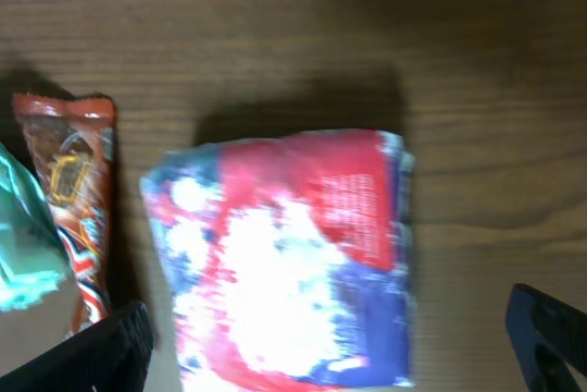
the green packet left-right relation to gripper - left
the green packet approach-axis distance ahead of gripper - 0.08m
